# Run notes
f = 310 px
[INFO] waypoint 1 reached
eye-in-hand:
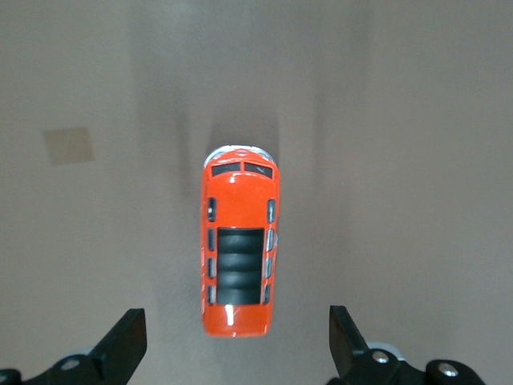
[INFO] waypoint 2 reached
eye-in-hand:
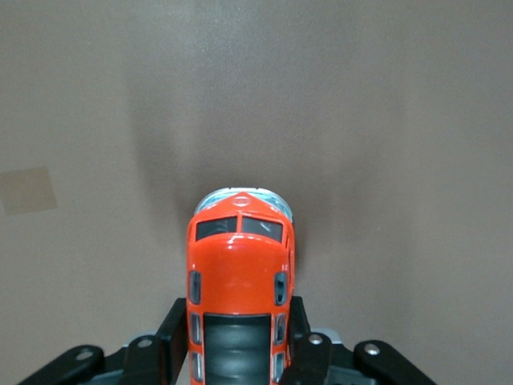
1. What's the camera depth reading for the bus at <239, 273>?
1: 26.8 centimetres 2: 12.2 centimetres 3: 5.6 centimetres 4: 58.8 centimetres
2
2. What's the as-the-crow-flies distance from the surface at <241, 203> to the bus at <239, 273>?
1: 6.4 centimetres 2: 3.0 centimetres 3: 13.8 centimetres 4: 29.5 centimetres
2
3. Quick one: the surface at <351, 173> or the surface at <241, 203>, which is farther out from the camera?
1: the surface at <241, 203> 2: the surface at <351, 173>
2
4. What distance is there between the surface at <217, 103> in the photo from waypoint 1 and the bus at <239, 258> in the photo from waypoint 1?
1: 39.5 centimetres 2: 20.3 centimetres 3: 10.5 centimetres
3
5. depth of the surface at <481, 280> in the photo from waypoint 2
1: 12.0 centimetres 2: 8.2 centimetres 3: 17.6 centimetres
3
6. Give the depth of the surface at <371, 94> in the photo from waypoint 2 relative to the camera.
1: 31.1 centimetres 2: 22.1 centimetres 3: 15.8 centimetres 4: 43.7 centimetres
3
